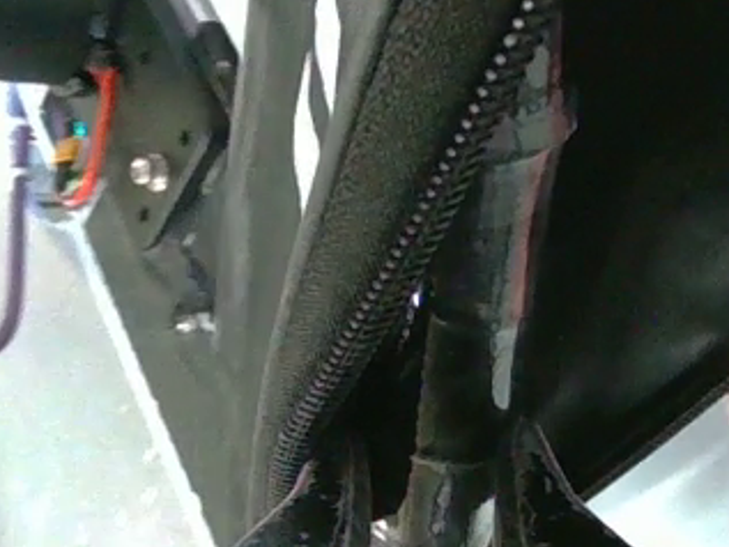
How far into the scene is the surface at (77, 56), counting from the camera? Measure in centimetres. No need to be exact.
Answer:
38
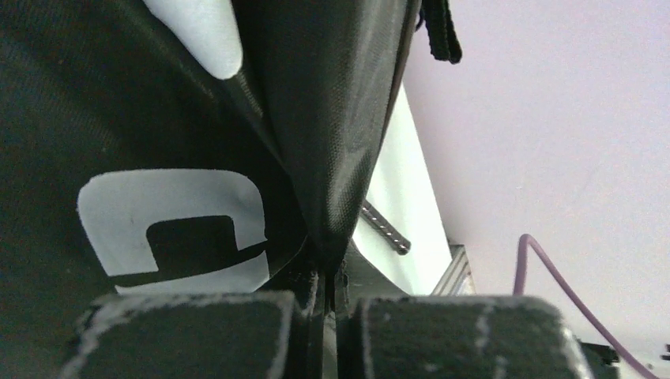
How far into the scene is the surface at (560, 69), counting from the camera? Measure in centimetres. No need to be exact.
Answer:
64
